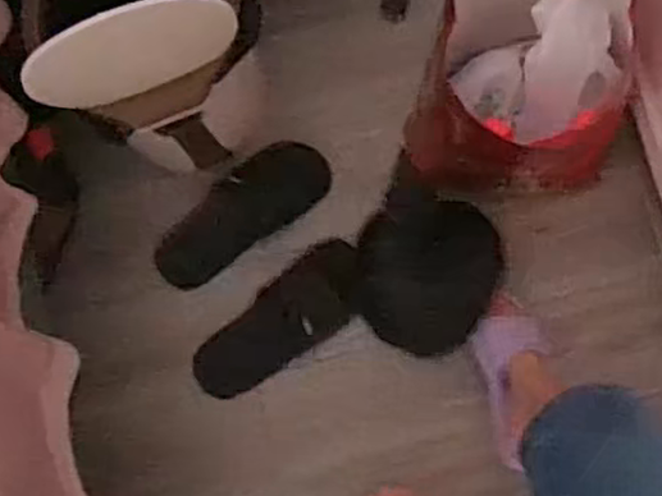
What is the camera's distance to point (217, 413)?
130.7 cm

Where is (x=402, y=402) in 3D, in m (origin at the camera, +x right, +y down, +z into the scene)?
(0.103, 0.222, 1.284)

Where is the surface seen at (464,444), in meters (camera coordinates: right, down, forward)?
(0.188, 0.277, 1.256)

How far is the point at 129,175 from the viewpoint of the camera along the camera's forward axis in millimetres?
1329

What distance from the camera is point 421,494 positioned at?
1270 millimetres

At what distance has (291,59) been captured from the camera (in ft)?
4.25

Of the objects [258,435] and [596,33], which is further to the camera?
[258,435]

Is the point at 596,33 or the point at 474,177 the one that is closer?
the point at 596,33

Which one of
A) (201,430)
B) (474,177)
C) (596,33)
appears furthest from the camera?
(201,430)

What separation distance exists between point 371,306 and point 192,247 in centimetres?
28.1

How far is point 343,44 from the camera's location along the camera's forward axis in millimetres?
1314

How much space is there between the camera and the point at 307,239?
138.8 cm

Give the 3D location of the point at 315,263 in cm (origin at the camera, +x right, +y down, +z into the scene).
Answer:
(-2.2, 2.3, 126.7)

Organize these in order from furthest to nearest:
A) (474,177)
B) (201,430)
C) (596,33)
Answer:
1. (201,430)
2. (474,177)
3. (596,33)

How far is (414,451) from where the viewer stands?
50.27 inches

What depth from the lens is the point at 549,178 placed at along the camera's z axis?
116.0 centimetres

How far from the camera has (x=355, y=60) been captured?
133.1 cm

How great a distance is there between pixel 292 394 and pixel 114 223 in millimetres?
362

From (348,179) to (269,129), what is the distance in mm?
151

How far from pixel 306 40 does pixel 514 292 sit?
1.523 ft

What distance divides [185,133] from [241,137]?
138 millimetres

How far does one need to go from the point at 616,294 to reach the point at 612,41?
35.9cm

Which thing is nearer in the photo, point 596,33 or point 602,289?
point 596,33
